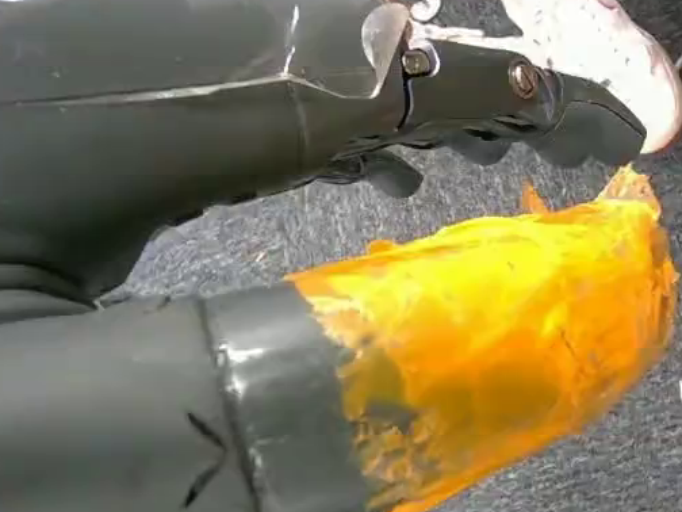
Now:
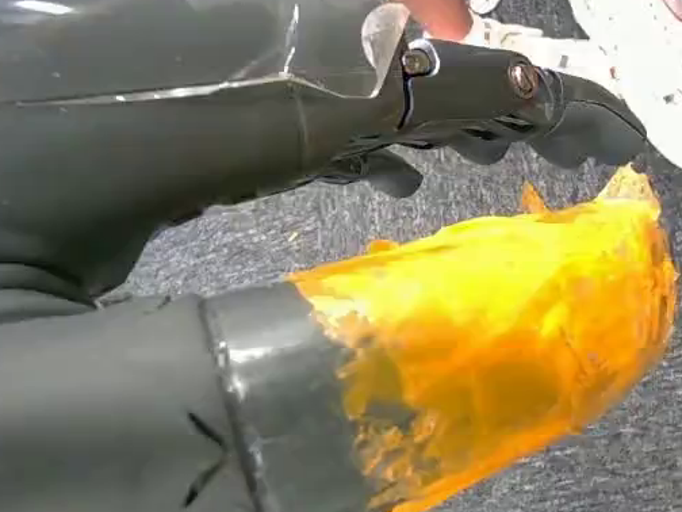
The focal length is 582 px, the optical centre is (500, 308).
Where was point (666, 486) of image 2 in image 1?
[644, 459]
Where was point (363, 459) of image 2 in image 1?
moved
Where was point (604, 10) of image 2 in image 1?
[532, 4]
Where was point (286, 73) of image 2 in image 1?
moved
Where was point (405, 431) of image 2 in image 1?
moved
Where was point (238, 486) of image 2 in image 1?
on the gripper
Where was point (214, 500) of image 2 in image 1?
on the gripper
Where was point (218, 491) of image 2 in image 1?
on the gripper
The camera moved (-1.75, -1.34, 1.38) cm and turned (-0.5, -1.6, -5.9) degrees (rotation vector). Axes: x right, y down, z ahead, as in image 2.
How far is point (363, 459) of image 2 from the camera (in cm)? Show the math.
In image 1: it moved, so can't triangulate
Estimated depth ≈ 9.5 cm
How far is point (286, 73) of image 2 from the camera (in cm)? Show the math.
In image 1: it moved, so can't triangulate
Estimated depth ≈ 11.7 cm
